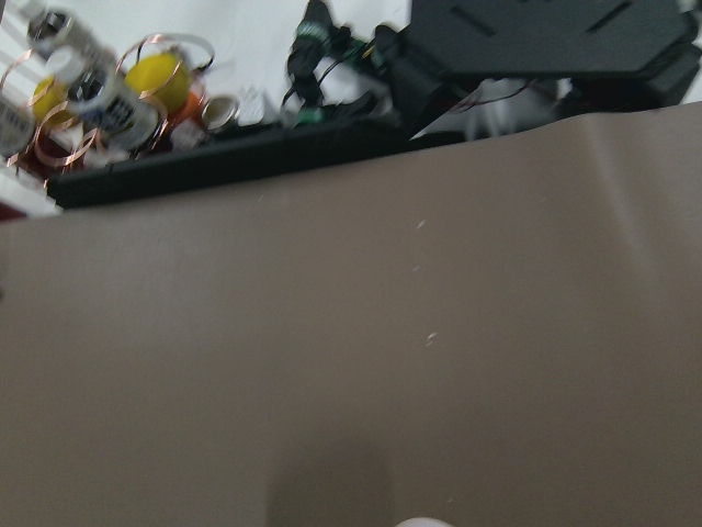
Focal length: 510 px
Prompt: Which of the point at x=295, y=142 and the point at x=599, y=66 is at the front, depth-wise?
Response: point at x=599, y=66

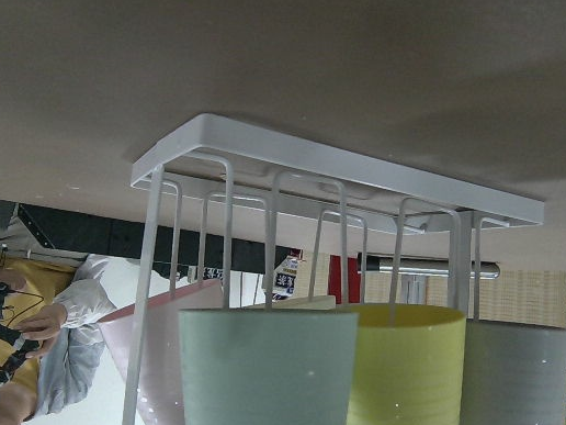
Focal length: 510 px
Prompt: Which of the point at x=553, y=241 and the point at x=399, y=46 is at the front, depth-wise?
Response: point at x=399, y=46

